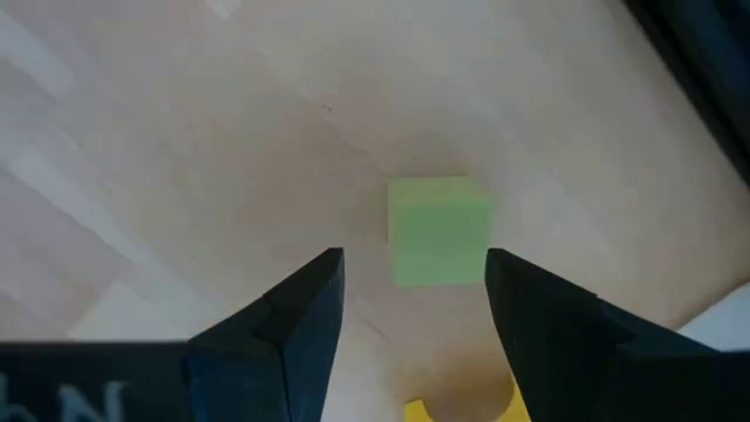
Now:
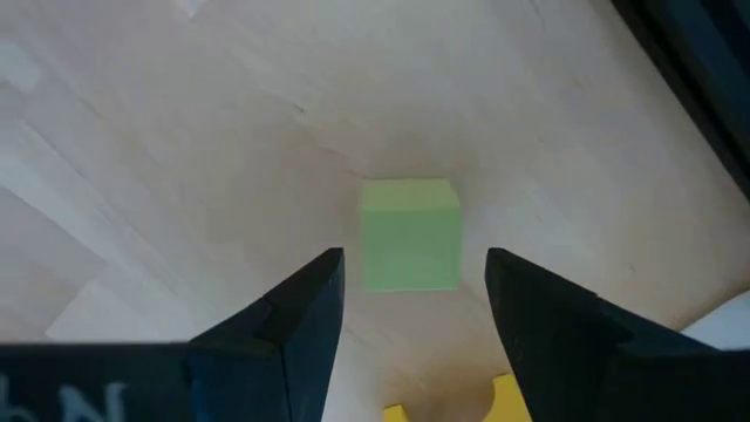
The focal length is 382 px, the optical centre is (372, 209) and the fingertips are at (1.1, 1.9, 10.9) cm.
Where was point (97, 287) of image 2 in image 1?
[120, 287]
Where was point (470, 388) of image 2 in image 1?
[490, 382]
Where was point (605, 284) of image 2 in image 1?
[615, 277]
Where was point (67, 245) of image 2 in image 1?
[91, 245]
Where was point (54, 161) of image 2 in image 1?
[77, 158]
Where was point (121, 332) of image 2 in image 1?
[143, 331]
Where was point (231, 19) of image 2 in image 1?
[258, 18]
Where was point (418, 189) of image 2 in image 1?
[443, 185]
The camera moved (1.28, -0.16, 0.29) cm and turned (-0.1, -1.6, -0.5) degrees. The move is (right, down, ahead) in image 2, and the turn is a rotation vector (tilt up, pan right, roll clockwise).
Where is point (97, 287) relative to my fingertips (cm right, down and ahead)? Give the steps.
Same point in image 1: (120, 287)
Lens distortion: small
Corrected for the turn = (120, 287) rotated by (0.1, 1.6, 0.5) degrees = (134, 283)
Disparity in x = 134 − 97 = 37 px
Pixels from centre = 134 − 372 = -238 px
Depth = (focal length × move right − pixels from centre × move ahead) / disparity = (382 × 1.28 − (-238) × 0.29) / 37 = (488.96 − (-69.02)) / 37 = 557.98 / 37 = 15.1 cm
Right of the camera ≈ -11.1 cm
Down from the camera ≈ 3.1 cm
From the fingertips = (right, down, depth) − fingertips = (-11.1, 3.1, 15.1) − (1.1, 1.9, 10.9) = (-12.2, 1.2, 4.2) cm
Would closing now pinch that exact spot? no
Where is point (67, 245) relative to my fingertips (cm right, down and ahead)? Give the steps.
Same point in image 1: (91, 245)
Lens distortion: small
Corrected for the turn = (91, 245) rotated by (0.1, 1.6, 0.5) degrees = (107, 241)
Disparity in x = 107 − 67 = 40 px
Pixels from centre = 107 − 372 = -265 px
Depth = (focal length × move right − pixels from centre × move ahead) / disparity = (382 × 1.28 − (-265) × 0.29) / 40 = (488.96 − (-76.85)) / 40 = 565.81 / 40 = 14.1 cm
Right of the camera ≈ -11.5 cm
Down from the camera ≈ 1.4 cm
From the fingertips = (right, down, depth) − fingertips = (-11.5, 1.4, 14.1) − (1.1, 1.9, 10.9) = (-12.6, -0.5, 3.2) cm
Would closing now pinch that exact spot? no
